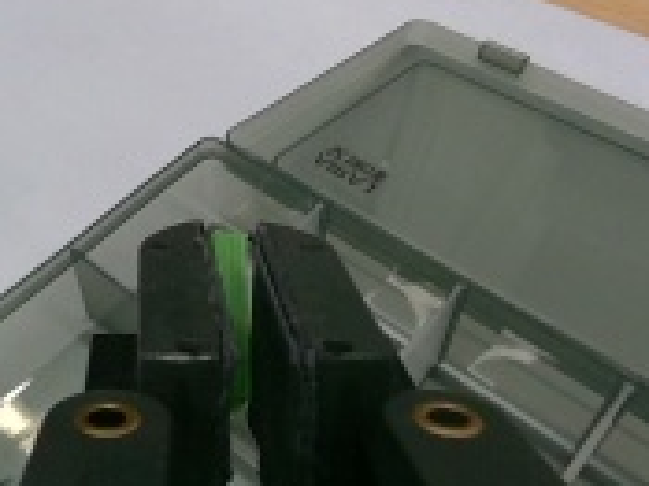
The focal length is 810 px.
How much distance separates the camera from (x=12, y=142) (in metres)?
0.324

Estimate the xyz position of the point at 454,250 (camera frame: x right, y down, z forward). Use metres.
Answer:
(0.043, 0.003, 0.295)

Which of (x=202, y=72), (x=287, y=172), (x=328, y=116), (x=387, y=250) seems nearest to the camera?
(x=387, y=250)

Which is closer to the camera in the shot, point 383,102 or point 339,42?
point 383,102

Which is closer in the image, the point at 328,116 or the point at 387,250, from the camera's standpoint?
the point at 387,250

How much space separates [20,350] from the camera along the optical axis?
239 mm

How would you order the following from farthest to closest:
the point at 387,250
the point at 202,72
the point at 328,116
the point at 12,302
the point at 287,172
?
the point at 202,72
the point at 328,116
the point at 287,172
the point at 387,250
the point at 12,302

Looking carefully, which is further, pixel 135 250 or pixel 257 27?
pixel 257 27

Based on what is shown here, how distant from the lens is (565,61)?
37.1 centimetres

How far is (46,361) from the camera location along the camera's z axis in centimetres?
25.4

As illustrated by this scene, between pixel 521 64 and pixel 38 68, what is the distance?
8.27 inches

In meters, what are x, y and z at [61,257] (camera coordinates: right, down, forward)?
(-0.080, 0.005, 0.236)

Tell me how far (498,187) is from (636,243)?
0.159ft

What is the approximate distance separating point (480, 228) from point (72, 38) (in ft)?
0.686

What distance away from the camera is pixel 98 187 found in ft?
1.016

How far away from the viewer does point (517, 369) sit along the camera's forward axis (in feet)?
0.862

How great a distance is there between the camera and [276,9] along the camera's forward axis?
391 mm

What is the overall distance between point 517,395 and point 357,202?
0.080 meters

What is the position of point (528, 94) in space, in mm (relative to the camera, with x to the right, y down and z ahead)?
(79, -60, 347)

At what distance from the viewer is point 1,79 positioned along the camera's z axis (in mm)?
350

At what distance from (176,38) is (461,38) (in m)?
0.127

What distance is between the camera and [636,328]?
27.9 cm

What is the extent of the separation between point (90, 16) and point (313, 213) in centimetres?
20.1
